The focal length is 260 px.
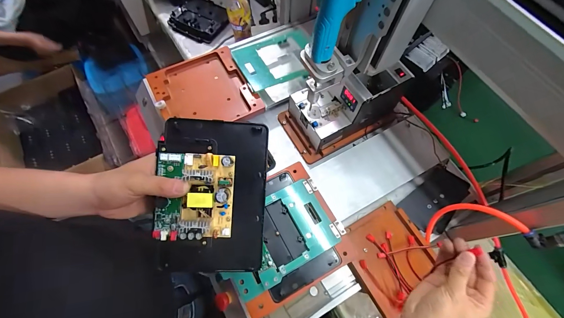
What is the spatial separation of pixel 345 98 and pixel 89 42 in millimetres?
1342

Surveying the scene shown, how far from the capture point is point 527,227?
14.21 inches

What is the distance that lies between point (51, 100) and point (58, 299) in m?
1.485

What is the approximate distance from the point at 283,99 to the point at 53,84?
1352 mm

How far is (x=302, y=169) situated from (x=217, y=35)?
653 millimetres

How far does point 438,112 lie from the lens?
0.825 m

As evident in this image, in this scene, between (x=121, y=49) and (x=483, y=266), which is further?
(x=121, y=49)

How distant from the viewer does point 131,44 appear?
50.02 inches

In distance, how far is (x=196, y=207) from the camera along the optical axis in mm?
301

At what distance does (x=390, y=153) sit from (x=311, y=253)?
0.276 m

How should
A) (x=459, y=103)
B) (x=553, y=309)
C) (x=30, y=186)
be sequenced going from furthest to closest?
(x=459, y=103) → (x=553, y=309) → (x=30, y=186)

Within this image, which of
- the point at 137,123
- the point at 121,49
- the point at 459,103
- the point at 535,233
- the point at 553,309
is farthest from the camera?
the point at 121,49

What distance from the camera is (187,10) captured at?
938 millimetres

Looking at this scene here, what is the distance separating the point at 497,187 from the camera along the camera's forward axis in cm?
53.5

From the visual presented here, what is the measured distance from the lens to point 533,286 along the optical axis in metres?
0.629

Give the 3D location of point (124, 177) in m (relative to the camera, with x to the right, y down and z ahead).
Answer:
(-0.181, 0.022, 0.302)

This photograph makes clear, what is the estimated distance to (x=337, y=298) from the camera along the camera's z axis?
477mm

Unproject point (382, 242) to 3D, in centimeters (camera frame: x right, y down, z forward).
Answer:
(19.2, 15.9, 50.4)

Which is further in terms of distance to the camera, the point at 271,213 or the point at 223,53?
the point at 223,53

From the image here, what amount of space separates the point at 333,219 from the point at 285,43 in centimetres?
43.7

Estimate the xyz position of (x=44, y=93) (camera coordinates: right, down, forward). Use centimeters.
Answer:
(-119.0, -32.7, 132.1)

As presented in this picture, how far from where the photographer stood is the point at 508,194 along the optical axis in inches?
20.24

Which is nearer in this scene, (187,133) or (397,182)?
(187,133)
